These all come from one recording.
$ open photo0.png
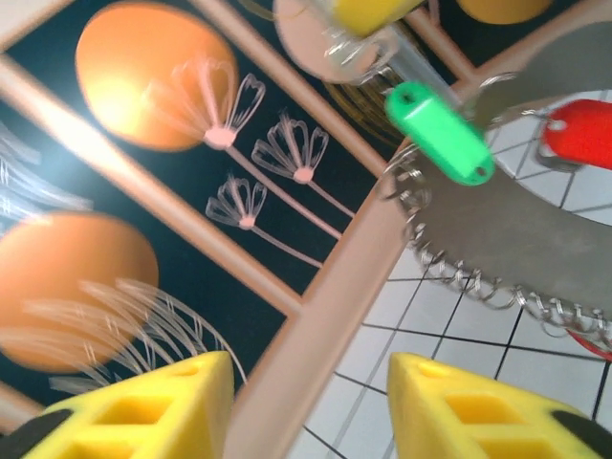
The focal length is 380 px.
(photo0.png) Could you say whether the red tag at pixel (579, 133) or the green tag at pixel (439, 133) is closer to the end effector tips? green tag
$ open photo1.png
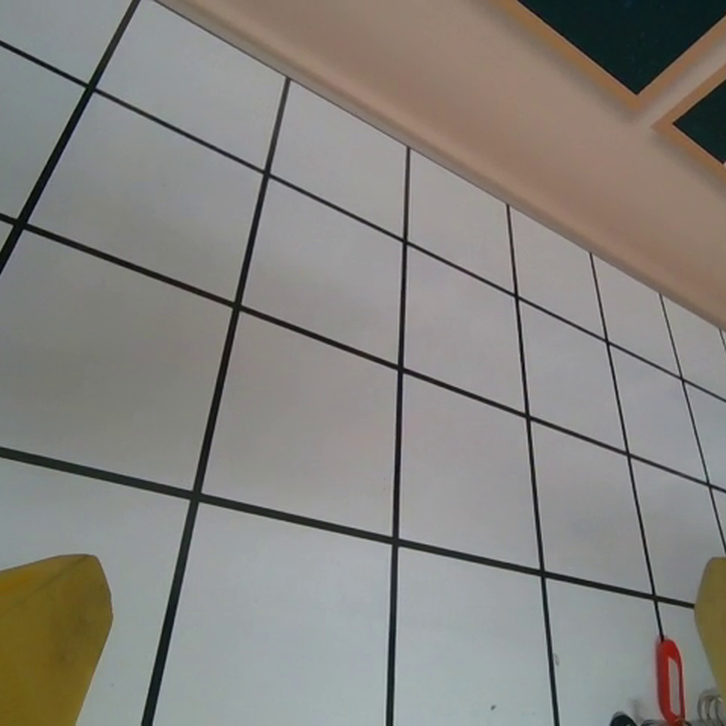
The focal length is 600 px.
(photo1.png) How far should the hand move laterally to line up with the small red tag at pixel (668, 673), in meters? right by 0.162
